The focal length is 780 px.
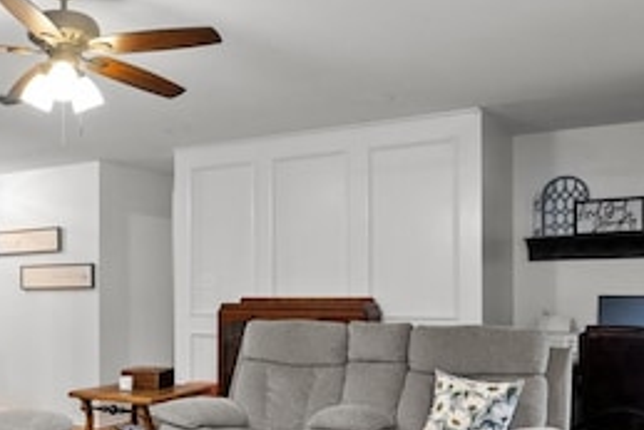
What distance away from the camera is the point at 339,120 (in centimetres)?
568

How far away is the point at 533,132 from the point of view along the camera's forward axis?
20.7 feet

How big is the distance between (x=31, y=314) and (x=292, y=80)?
3799 millimetres

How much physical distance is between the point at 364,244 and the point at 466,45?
1.96 m

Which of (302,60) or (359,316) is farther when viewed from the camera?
(359,316)

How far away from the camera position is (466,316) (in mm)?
5425

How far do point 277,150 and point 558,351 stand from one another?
284 cm

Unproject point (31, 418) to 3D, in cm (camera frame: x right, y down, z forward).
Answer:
(-139, 97, 351)

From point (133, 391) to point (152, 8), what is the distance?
241cm

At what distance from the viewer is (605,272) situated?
605cm

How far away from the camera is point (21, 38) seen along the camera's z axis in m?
3.63

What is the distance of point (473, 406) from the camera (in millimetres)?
3682

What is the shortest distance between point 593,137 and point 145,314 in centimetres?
396

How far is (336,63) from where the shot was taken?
4299 mm

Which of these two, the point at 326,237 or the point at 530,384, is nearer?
the point at 530,384

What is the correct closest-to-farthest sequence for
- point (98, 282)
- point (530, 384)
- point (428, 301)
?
1. point (530, 384)
2. point (428, 301)
3. point (98, 282)

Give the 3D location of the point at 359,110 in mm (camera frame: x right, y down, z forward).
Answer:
(210, -666, 5399)

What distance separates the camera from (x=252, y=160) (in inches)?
244

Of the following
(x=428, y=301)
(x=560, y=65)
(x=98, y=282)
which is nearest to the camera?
(x=560, y=65)

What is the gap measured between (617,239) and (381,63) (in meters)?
2.53

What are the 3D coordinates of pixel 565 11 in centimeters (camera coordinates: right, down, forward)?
(100, -85, 374)

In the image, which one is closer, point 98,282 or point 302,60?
point 302,60

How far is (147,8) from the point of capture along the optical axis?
3.33m
